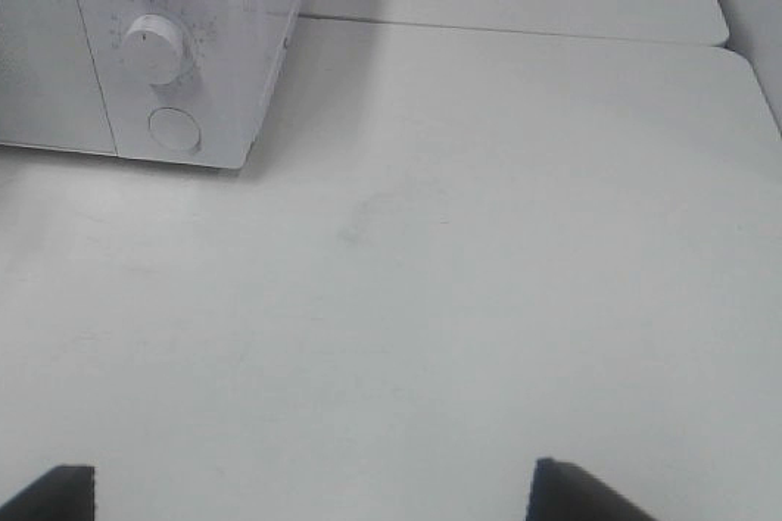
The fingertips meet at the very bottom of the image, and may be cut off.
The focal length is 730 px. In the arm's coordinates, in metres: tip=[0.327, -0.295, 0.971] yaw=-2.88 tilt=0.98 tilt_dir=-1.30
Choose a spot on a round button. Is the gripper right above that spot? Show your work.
Round button: pixel (174, 128)
Going straight down, the gripper lands: below the picture
Gap right in the picture ~ -0.086 m
Gap up in the picture ~ 0.355 m
Picture right, in the arm's axes = (cos(yaw), sin(yaw)) = (cos(-2.88), sin(-2.88)) = (-0.966, -0.259)
Picture up, in the arm's axes = (-sin(yaw), cos(yaw)) = (0.259, -0.966)
Move = gap right * picture right + gap up * picture up = -0.086 * (-0.966, -0.259) + 0.355 * (0.259, -0.966) = (0.175, -0.321) m
Target = tip + move = (0.327, -0.295) + (0.175, -0.321) = (0.502, -0.616) m
Length of the move = sqrt(0.175**2 + (-0.321)**2) = 0.366 m
Lined up (within 0.02 m)? 0.366 >= 0.02, so no
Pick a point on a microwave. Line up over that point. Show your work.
Microwave: pixel (136, 80)
Going straight down, the gripper lands: below the picture
Gap right in the picture ~ -0.106 m
Gap up in the picture ~ 0.361 m
Picture right, in the arm's axes = (cos(yaw), sin(yaw)) = (cos(-2.88), sin(-2.88)) = (-0.966, -0.259)
Picture up, in the arm's axes = (-sin(yaw), cos(yaw)) = (0.259, -0.966)
Move = gap right * picture right + gap up * picture up = -0.106 * (-0.966, -0.259) + 0.361 * (0.259, -0.966) = (0.196, -0.321) m
Target = tip + move = (0.327, -0.295) + (0.196, -0.321) = (0.523, -0.616) m
Length of the move = sqrt(0.196**2 + (-0.321)**2) = 0.376 m
Lined up before moving (within 0.02 m)? 0.376 >= 0.02, so no
